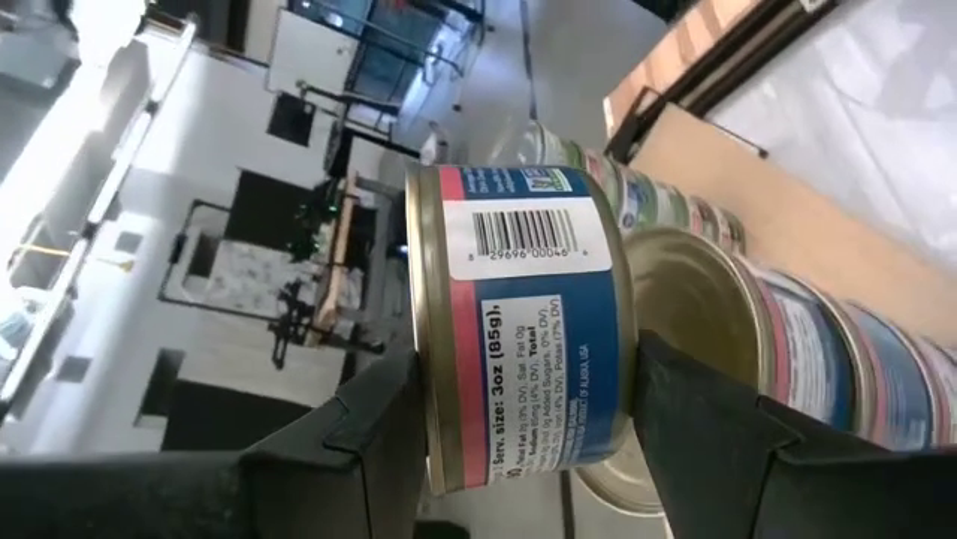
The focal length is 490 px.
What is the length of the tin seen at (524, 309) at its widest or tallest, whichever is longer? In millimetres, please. 62
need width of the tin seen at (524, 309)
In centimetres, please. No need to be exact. 4
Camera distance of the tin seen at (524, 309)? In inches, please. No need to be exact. 3
